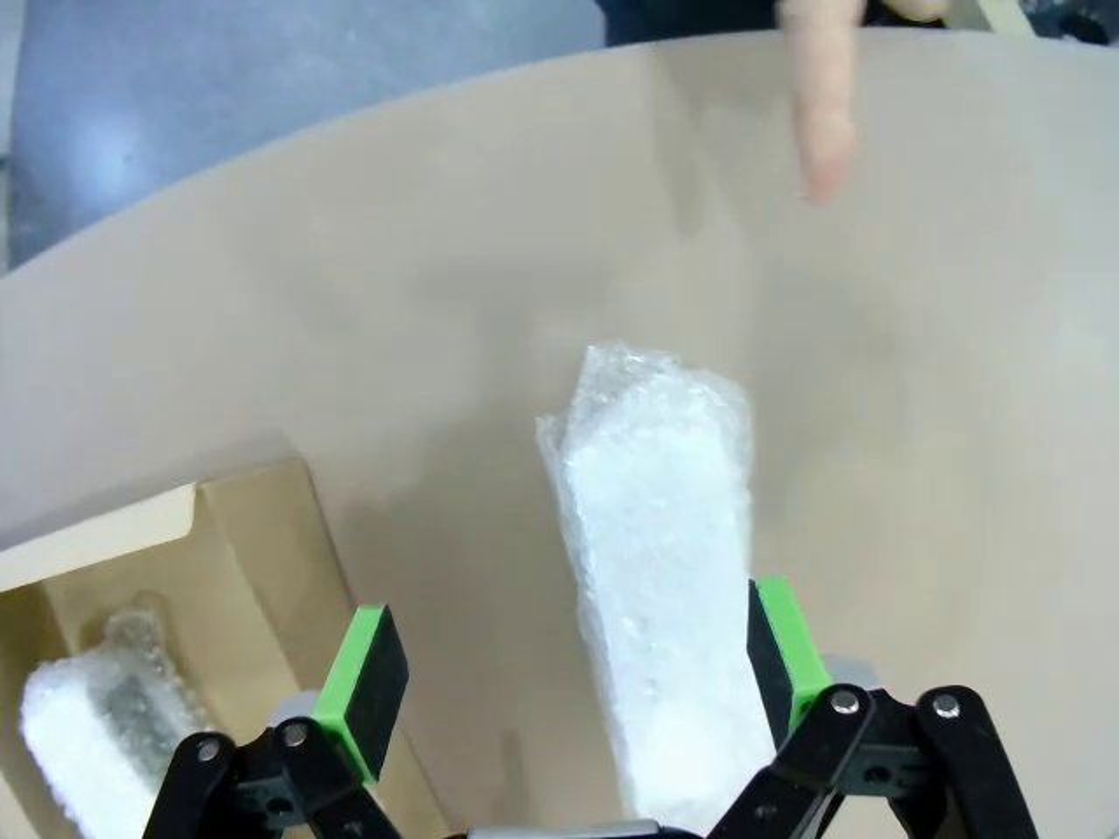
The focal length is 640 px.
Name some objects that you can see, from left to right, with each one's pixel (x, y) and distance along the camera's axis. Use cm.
- small bubble-wrapped item: [102, 726]; 18.8 cm
- open cardboard box: [408, 799]; 23.6 cm
- small bubble-wrapped item: [649, 460]; 18.5 cm

